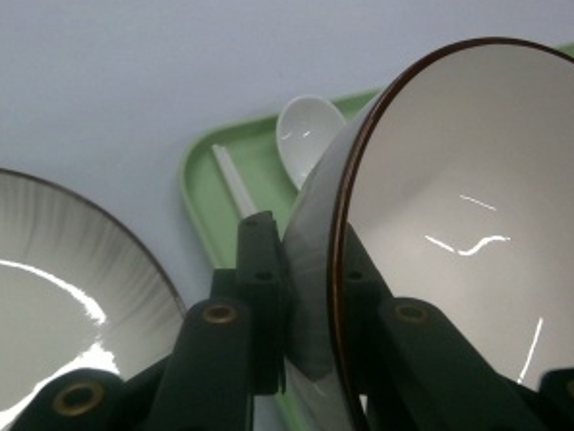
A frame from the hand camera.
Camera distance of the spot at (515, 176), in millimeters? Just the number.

140

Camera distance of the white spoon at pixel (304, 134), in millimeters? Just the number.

221

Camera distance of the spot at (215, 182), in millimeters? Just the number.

207

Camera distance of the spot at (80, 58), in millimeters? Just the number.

220

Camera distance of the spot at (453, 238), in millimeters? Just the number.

147

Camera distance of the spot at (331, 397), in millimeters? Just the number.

71

